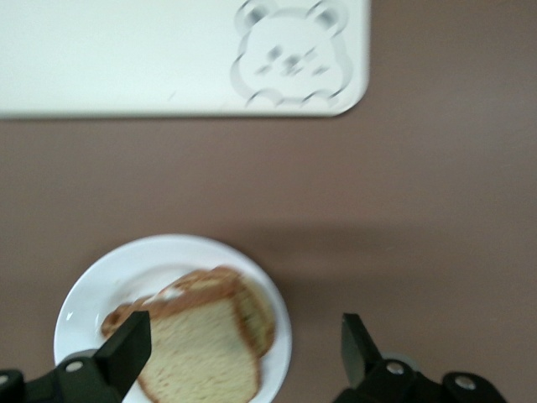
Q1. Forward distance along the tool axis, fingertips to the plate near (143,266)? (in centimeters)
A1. 15.5 centimeters.

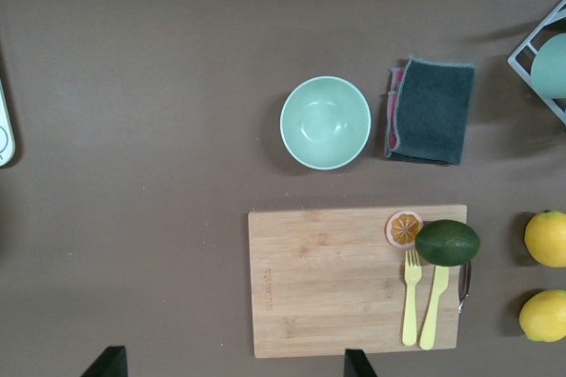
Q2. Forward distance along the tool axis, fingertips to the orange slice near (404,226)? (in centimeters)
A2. 38.8 centimeters.

